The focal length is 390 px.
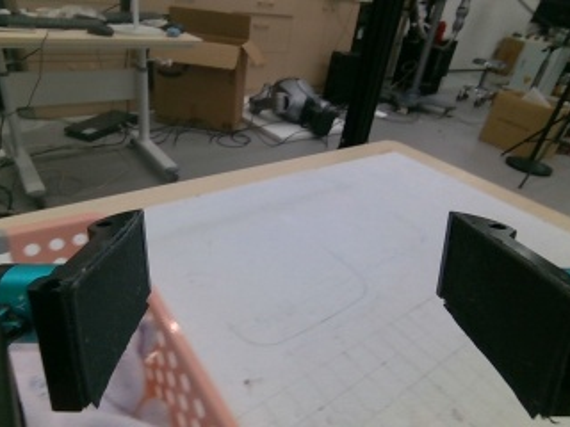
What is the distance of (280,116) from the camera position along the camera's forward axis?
264.3cm

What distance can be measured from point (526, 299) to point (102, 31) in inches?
65.14

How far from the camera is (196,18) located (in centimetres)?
220.7

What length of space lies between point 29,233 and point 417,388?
29.0cm

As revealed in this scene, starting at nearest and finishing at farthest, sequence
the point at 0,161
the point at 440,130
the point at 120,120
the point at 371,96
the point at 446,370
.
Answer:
the point at 446,370 → the point at 371,96 → the point at 0,161 → the point at 120,120 → the point at 440,130

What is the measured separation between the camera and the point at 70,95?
175.8 cm

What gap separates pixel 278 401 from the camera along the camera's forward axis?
0.850 ft

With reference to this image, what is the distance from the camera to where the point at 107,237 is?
0.266ft

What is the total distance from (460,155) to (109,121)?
2.231m

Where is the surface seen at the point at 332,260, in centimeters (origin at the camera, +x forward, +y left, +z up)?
(40.3, -4.8, -4.9)

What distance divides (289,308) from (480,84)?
4.507m

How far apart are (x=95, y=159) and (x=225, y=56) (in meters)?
0.913

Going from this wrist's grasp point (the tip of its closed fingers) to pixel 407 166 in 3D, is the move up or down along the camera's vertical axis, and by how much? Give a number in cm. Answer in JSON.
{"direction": "up", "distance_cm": 8.5}

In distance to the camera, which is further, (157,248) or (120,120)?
(120,120)

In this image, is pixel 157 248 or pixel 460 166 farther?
pixel 460 166

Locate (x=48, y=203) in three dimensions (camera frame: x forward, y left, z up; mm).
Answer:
(1502, 962, 40)

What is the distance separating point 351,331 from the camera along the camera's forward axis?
32.4 cm

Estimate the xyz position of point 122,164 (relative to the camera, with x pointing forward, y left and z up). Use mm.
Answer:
(1882, 819, 246)

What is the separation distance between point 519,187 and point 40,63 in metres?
2.614

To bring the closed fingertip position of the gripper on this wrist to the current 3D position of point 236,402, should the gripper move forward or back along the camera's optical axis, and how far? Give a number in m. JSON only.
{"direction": "forward", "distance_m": 0.139}

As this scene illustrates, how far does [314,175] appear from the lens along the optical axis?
1.888ft

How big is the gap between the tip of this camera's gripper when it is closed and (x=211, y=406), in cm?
12.2

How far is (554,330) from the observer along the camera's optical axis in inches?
2.70

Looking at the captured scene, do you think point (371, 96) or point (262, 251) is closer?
point (262, 251)

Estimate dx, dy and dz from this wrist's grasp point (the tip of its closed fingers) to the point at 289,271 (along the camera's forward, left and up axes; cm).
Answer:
(26.4, -0.2, -4.9)

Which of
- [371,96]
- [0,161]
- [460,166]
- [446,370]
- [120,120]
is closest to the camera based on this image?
[446,370]

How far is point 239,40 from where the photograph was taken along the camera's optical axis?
7.507 feet
